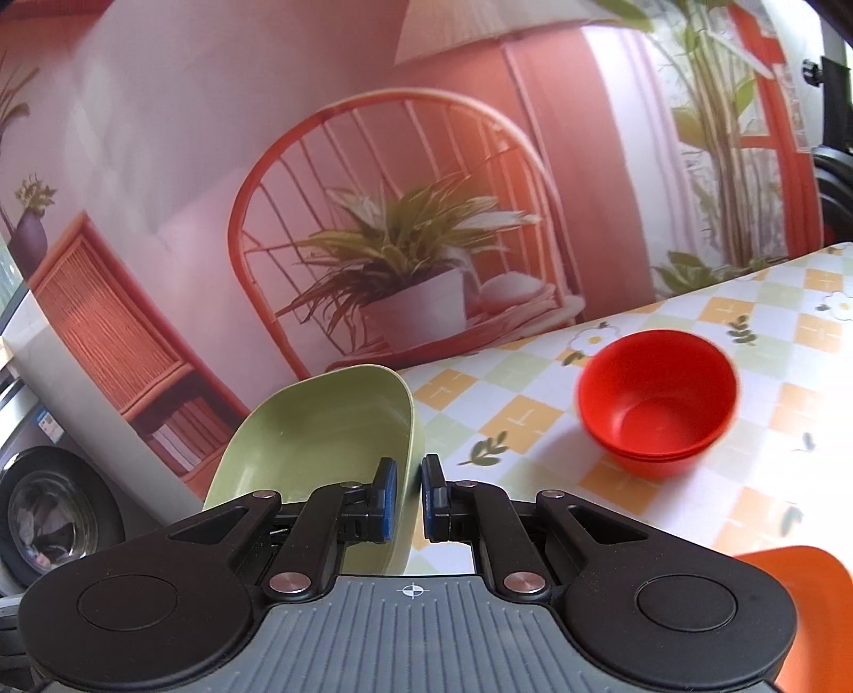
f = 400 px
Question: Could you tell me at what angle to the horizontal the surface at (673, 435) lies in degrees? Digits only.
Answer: 4

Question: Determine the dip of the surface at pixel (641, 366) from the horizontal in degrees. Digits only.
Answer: 61

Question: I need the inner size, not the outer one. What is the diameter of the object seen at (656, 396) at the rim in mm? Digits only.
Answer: 110

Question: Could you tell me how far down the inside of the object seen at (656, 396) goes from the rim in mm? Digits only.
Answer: 46

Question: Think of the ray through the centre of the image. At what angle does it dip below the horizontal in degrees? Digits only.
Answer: 28

